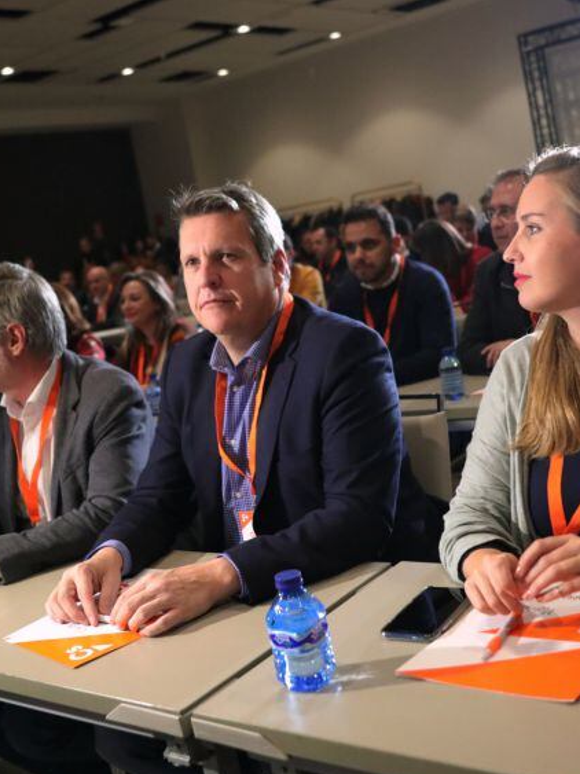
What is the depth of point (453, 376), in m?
3.658
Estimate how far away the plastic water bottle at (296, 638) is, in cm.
135.7
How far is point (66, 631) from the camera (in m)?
1.766
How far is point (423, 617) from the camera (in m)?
1.513
